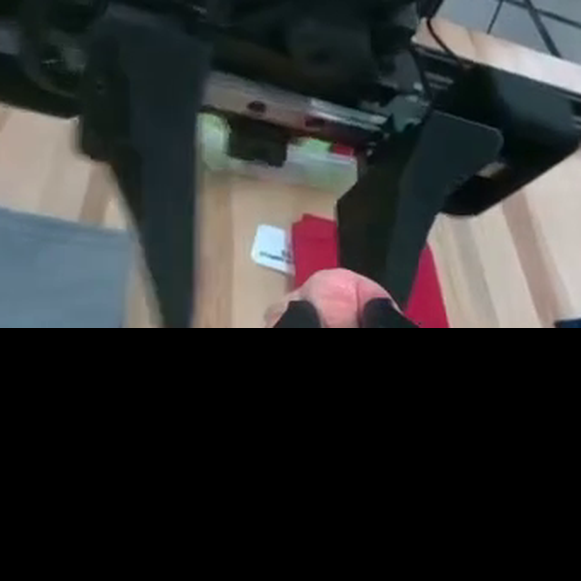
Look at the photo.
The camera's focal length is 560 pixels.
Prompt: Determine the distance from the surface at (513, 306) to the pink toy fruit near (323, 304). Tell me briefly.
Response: roughly 40.4 centimetres

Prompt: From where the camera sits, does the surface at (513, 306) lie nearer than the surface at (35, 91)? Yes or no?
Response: No

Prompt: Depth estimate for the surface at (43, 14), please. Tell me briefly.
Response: Estimated at 14.8 centimetres.

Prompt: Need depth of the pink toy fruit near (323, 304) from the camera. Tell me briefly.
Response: 10.0 centimetres from the camera.

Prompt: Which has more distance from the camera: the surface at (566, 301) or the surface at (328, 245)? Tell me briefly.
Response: The surface at (566, 301) is more distant.

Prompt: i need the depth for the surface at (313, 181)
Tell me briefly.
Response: That's 44.7 centimetres.

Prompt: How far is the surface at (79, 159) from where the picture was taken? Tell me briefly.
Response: Looks like 39.7 centimetres.

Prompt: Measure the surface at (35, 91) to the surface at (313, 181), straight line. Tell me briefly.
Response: Around 29.4 centimetres.

